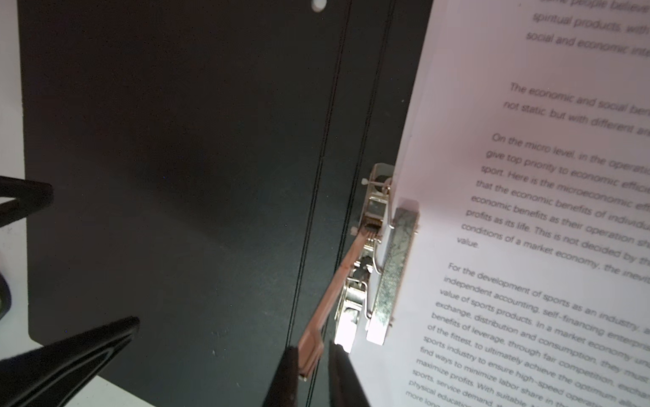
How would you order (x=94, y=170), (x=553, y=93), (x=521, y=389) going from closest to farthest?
(x=553, y=93), (x=521, y=389), (x=94, y=170)

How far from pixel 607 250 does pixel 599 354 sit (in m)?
0.045

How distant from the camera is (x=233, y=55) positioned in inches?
5.93

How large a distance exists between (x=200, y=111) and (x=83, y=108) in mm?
94

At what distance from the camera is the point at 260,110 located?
0.152 metres

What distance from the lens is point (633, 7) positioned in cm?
11.0

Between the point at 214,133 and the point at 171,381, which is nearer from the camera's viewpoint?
the point at 214,133

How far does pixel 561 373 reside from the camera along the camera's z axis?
0.137m

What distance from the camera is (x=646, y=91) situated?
11.3 cm

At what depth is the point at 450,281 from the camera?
0.464 feet

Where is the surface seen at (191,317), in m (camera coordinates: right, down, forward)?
(-0.091, 0.072, 0.189)

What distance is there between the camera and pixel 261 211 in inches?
6.37

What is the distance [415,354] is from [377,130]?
11.0 centimetres

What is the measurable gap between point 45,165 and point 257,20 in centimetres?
19.4

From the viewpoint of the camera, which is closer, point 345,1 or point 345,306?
point 345,1

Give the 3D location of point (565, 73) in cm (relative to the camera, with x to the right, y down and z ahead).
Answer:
(9.5, -4.8, 11.8)

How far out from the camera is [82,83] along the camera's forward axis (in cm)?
18.0
